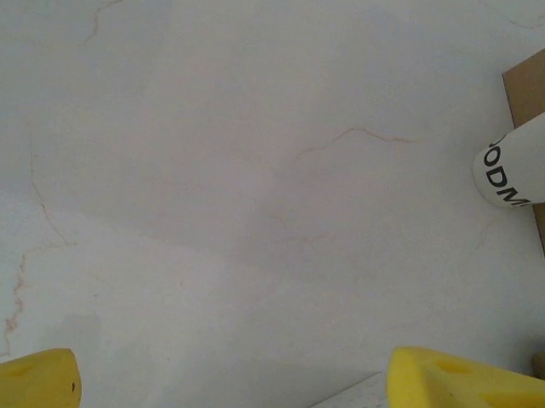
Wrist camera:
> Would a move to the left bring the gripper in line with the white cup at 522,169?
No
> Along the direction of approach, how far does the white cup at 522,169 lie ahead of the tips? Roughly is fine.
26 centimeters from the fingertips.
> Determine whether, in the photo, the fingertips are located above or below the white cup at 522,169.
The fingertips appear below the white cup at 522,169 in the photo.
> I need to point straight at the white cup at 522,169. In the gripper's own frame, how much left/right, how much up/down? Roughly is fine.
Go 24 centimeters to the right and 5 centimeters down.
